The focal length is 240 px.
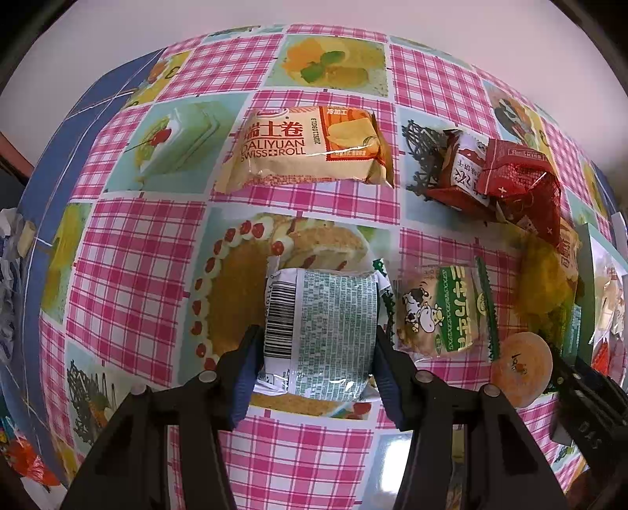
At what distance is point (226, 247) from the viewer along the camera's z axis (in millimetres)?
136

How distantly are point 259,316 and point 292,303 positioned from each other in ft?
0.115

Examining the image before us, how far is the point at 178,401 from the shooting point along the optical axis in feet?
0.205

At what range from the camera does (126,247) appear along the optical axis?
0.134 m

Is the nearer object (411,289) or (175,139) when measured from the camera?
(411,289)

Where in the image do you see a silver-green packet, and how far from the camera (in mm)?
[320, 326], 100 mm

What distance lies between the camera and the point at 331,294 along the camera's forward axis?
0.104 m

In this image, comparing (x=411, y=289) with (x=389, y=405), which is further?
(x=411, y=289)

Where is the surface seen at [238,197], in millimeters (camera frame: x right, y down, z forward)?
(-48, -46, 144)

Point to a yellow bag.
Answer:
(546, 283)

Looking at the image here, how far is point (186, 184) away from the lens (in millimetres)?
146

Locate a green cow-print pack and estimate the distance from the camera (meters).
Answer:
[444, 314], 0.107 meters

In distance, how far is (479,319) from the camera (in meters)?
0.109

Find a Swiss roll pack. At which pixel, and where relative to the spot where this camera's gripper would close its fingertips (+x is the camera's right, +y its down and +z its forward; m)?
(306,147), offset (-0.003, -0.097, -0.018)

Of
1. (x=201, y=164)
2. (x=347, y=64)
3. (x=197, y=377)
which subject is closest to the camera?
(x=197, y=377)

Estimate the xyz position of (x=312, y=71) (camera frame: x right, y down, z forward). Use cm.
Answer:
(-0.1, -18.9, 17.4)

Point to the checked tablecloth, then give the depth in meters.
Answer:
(134,271), 0.131 meters

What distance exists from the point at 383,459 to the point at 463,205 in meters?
0.166

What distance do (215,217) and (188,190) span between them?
1.34 inches

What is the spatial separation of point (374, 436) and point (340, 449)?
21 millimetres

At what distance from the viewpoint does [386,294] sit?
0.114 meters

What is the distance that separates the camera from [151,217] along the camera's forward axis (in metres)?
0.140
